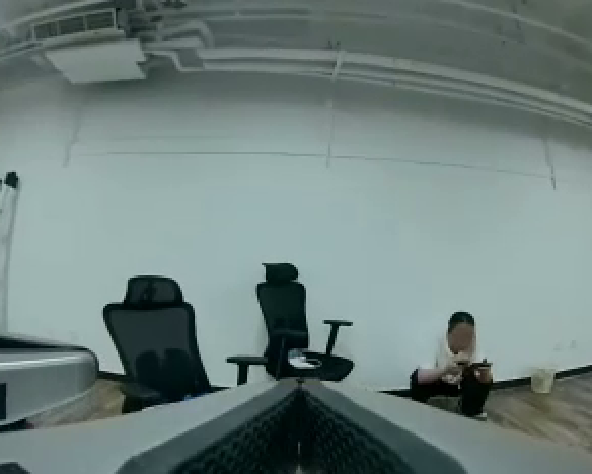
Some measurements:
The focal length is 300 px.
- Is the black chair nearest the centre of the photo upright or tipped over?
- The chair is standing upright.
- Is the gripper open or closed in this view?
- The dark textured parts at the bottom edge appear to meet in the middle, which suggests that the gripper is closed.
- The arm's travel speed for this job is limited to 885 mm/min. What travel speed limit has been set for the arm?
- The travel speed limit is 885 mm/min.
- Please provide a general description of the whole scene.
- The photo shows a room with a plain pale wall, exposed pipes and ducts overhead, and a wood-look floor. Two black office chairs stand on the left and near the centre, while a person is low to the floor on the right with something held in the hands. Pale surfaces and dark textured parts fill the bottom edge of the view.
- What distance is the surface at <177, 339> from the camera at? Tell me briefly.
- Depth: 5.0 feet.
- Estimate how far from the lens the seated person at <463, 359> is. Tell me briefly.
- Looks like 6.1 feet.
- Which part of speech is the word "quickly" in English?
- The word "quickly" is an adverb.
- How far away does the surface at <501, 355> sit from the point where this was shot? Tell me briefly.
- 7.8 feet from the camera.
